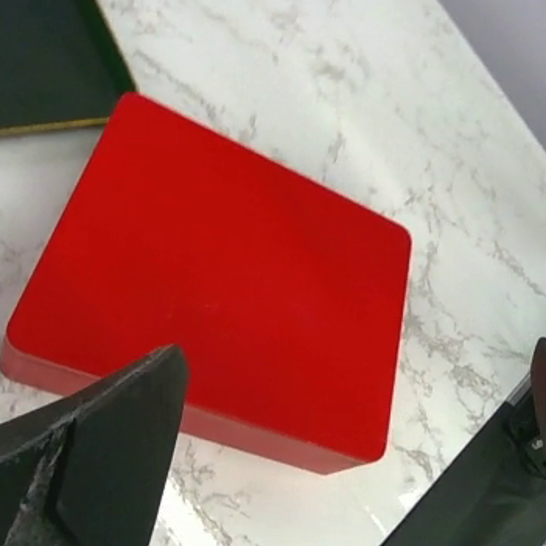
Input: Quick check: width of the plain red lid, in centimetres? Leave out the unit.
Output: 24.4
